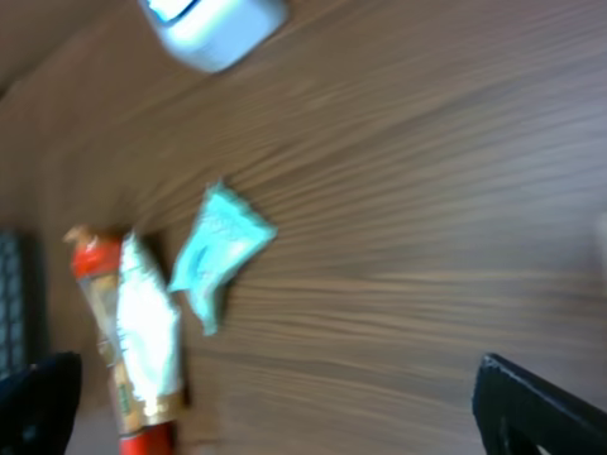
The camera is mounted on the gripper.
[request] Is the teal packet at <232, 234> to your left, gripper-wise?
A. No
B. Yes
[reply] B. Yes
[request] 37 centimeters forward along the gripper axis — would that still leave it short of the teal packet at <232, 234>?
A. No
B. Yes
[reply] A. No
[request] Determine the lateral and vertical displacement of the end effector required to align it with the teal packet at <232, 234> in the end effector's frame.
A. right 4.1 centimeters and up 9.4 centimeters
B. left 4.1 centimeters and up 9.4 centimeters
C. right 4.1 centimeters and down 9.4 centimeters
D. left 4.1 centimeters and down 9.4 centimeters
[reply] D. left 4.1 centimeters and down 9.4 centimeters
